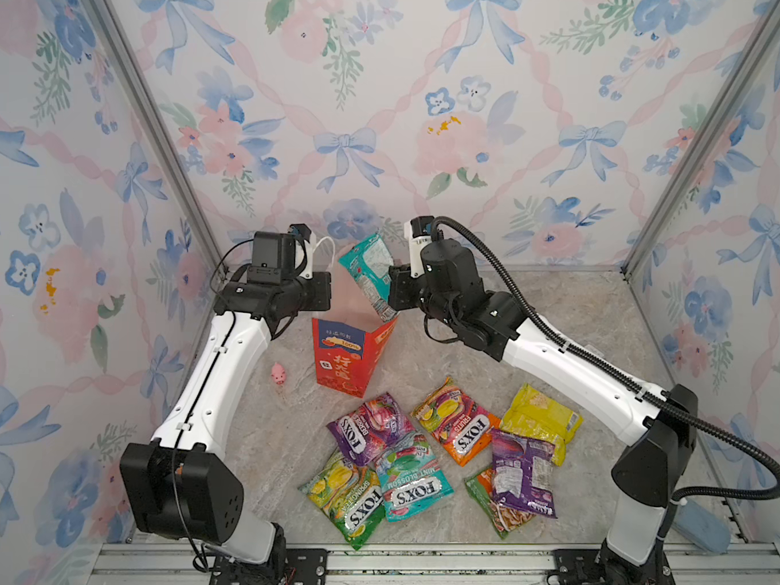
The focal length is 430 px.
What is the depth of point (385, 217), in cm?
114.7
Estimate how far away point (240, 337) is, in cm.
51.7
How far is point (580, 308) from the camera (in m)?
1.148
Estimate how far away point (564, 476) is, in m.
0.869
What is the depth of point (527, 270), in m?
1.239
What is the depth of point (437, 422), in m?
0.912
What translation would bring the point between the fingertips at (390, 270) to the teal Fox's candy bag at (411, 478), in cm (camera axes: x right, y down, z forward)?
3.8, 39.5, 6.2
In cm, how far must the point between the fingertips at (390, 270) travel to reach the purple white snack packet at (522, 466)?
46.1
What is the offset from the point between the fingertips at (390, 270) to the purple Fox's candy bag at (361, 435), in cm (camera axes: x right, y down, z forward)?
-6.2, 32.6, 10.4
